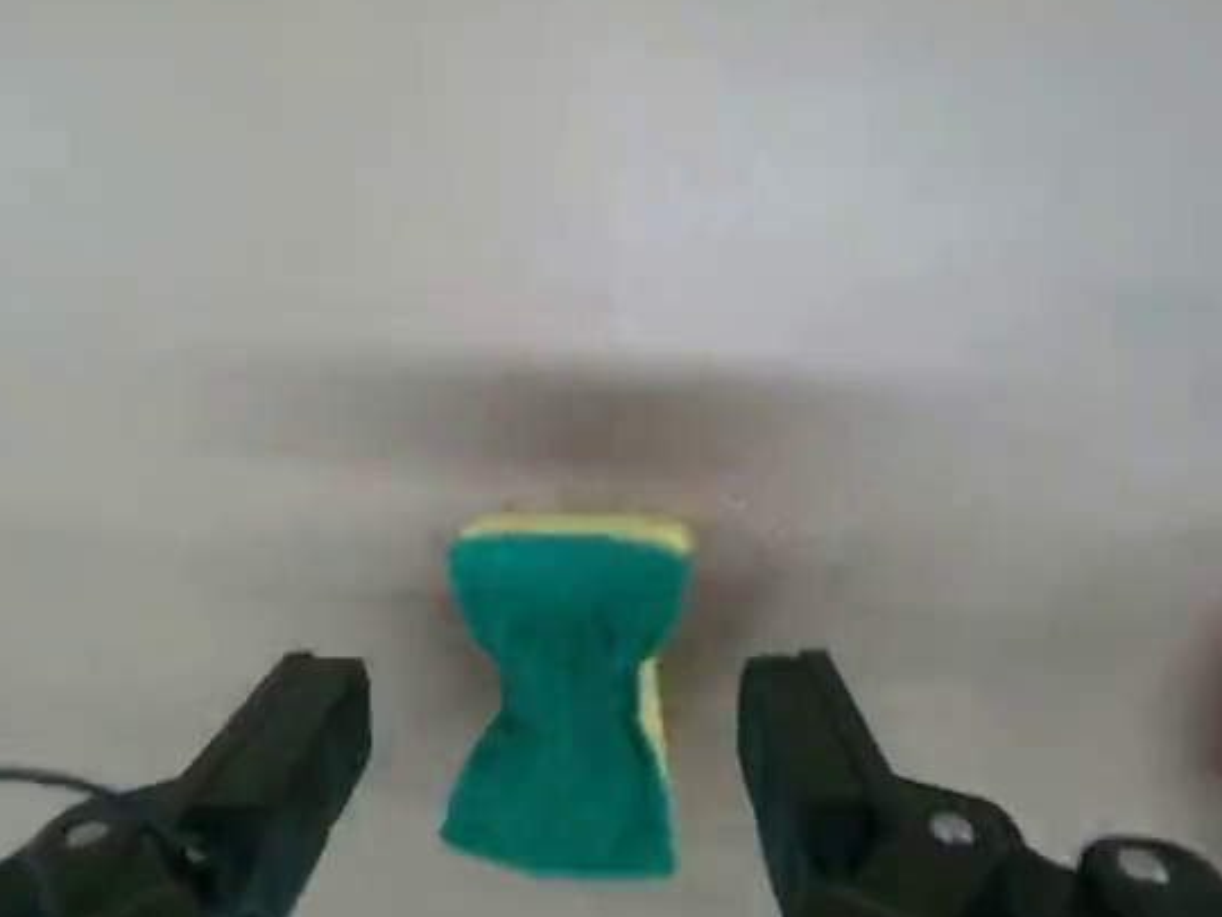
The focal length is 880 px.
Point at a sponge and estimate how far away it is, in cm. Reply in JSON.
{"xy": [564, 707], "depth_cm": 24.2}
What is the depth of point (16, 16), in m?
0.268
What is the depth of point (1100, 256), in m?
0.249
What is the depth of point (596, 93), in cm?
25.6
